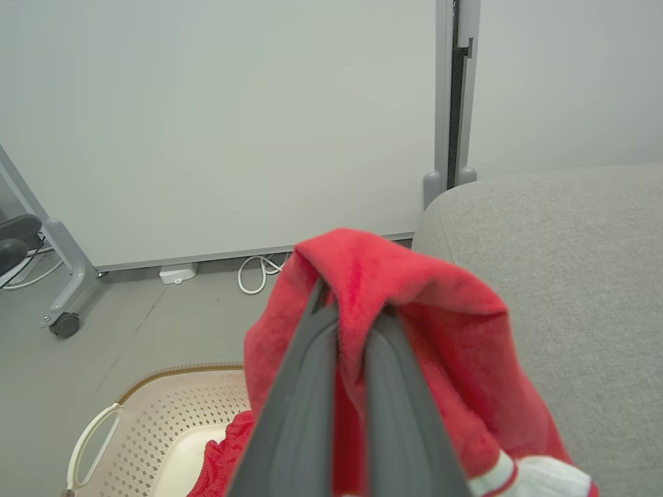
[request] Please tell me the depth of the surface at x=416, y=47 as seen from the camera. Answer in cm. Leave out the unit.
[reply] 61.0
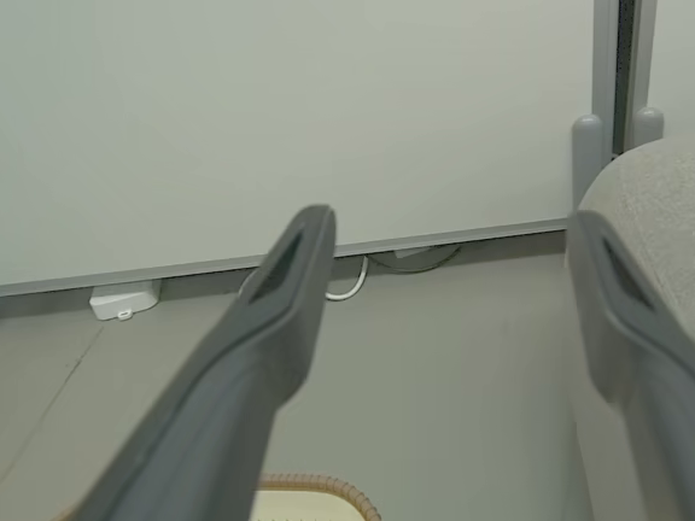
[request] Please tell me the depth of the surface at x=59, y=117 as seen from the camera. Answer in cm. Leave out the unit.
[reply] 79.4
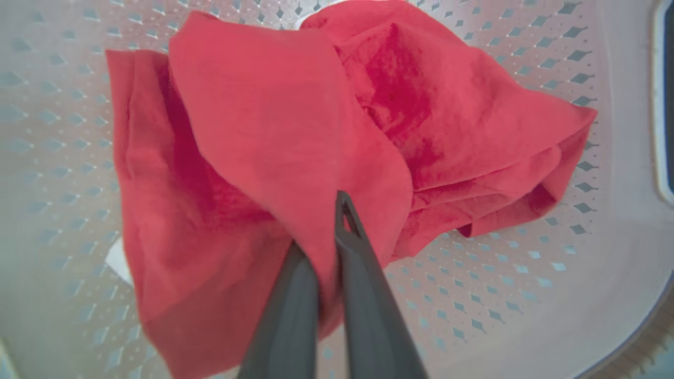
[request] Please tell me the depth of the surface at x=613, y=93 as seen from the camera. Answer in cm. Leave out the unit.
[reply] 12.4
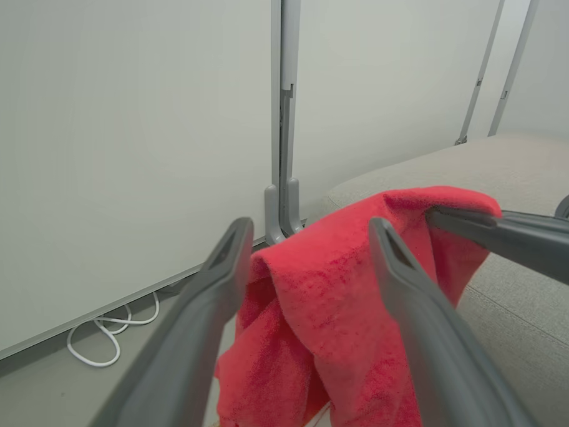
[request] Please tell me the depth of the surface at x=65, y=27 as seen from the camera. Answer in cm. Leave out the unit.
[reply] 47.0
